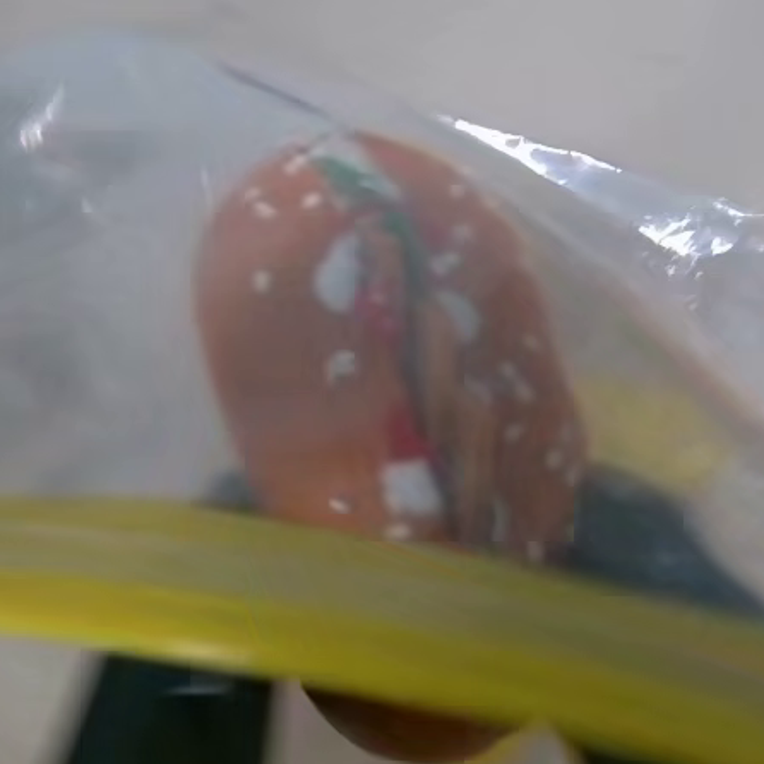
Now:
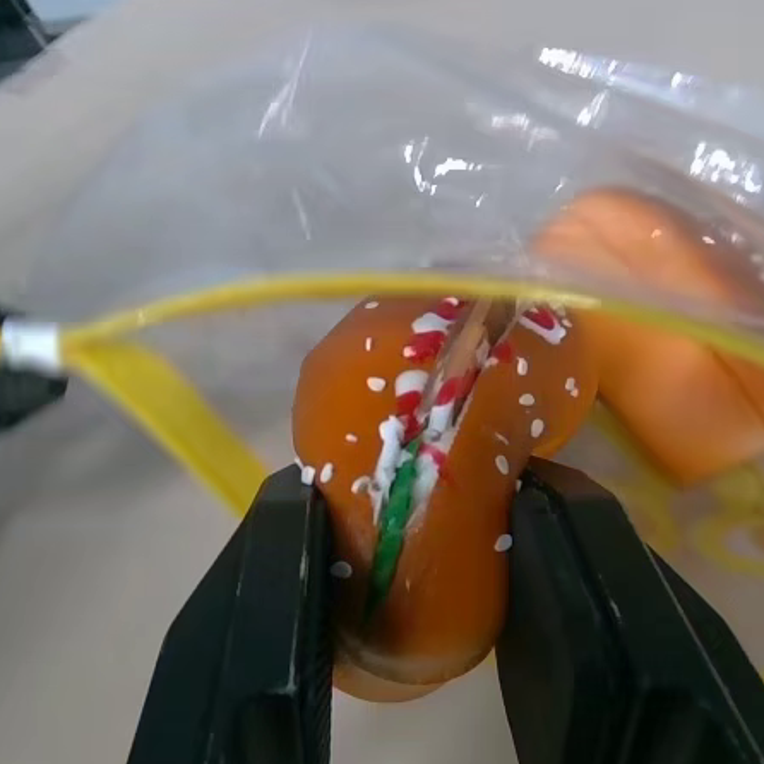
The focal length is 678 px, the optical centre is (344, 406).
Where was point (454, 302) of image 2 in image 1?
moved
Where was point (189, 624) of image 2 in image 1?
on the gripper
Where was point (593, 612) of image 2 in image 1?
on the gripper
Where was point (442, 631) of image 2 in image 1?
moved
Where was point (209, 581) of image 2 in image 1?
on the gripper
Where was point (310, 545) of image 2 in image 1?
on the gripper
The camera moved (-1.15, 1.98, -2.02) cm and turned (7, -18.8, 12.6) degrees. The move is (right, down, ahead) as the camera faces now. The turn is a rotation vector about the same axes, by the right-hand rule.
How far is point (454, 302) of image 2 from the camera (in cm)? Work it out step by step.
Match in image 1: it moved, so can't triangulate
Depth by eye ≈ 8.9 cm
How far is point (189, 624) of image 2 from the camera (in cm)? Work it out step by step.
Match in image 1: it moves with the camera, so can't triangulate
Depth by eye ≈ 6.3 cm
